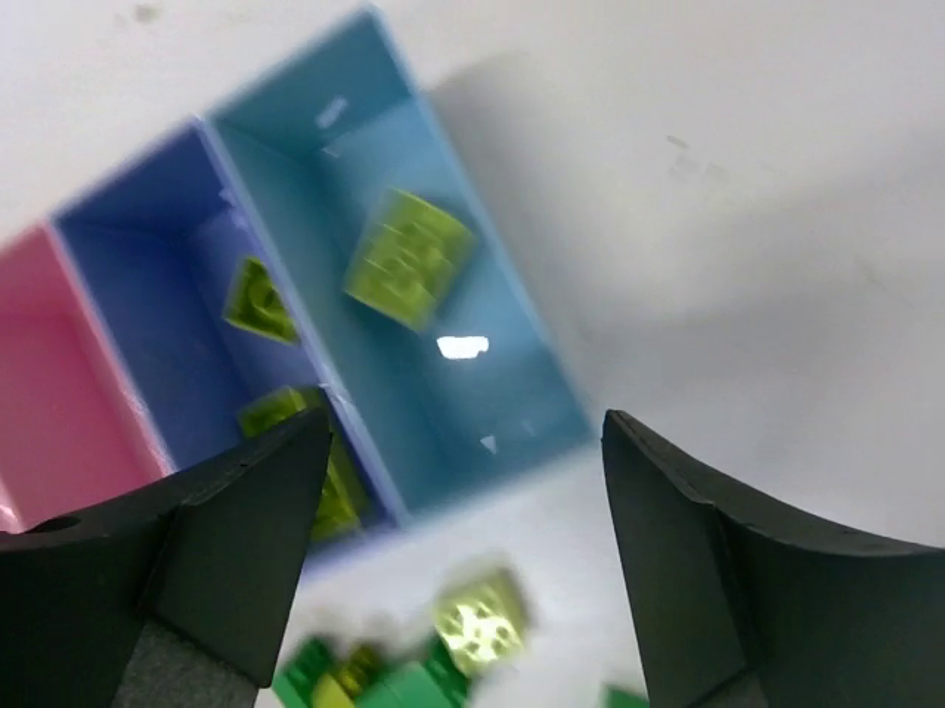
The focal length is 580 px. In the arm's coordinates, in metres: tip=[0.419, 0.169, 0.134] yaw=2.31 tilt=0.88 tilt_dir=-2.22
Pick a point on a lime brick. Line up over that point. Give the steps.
Lime brick: pixel (409, 258)
Spot straight below the gripper: (527, 391)
Error right in the picture ≈ -0.043 m
Error up in the picture ≈ 0.055 m
Picture right, in the arm's axes = (cos(yaw), sin(yaw)) = (cos(2.31), sin(2.31)) = (-0.674, 0.739)
Picture up, in the arm's axes = (-sin(yaw), cos(yaw)) = (-0.739, -0.674)
Move = error right · picture right + error up · picture up = -0.043 · (-0.674, 0.739) + 0.055 · (-0.739, -0.674) = (-0.012, -0.069) m
Goal = tip + move = (0.419, 0.169) + (-0.012, -0.069) = (0.407, 0.100) m
Distance to move = √((-0.012)² + (-0.069)²) = 0.070 m
Already lined up (within 0.02 m)? 0.070 ≥ 0.02, so no
